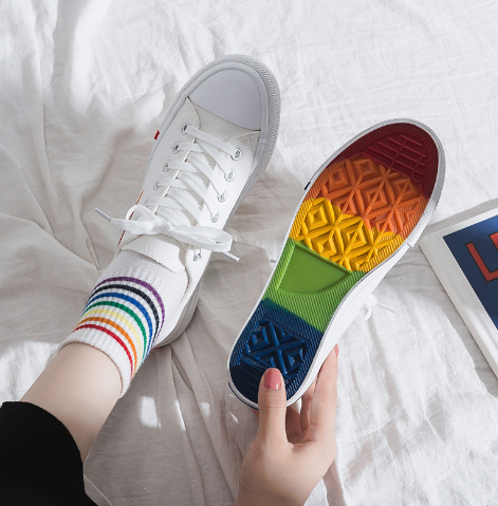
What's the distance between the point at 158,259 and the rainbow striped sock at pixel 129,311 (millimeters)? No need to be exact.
51 millimetres
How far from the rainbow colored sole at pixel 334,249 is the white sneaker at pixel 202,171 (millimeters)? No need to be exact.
133 millimetres
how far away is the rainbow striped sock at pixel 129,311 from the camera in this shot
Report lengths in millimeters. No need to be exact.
543 millimetres
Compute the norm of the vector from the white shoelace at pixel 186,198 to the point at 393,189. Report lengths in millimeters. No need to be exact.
172 millimetres
